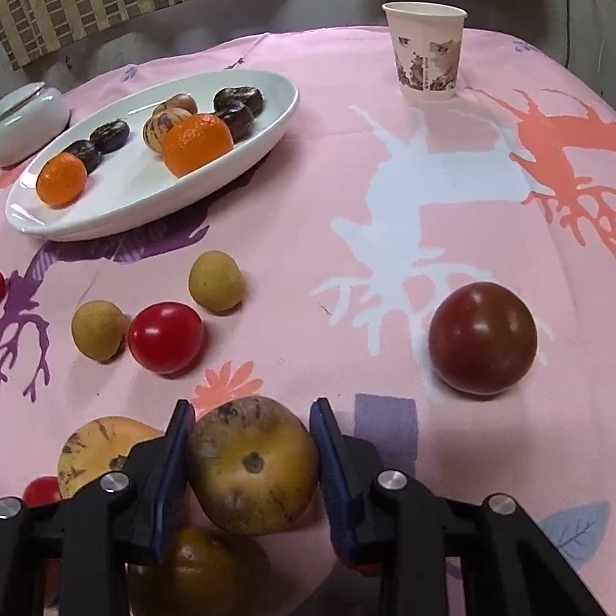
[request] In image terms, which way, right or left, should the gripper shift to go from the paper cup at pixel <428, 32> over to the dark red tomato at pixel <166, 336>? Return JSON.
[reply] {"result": "left"}
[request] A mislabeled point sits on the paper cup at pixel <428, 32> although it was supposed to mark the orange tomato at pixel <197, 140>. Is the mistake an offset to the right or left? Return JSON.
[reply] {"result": "right"}
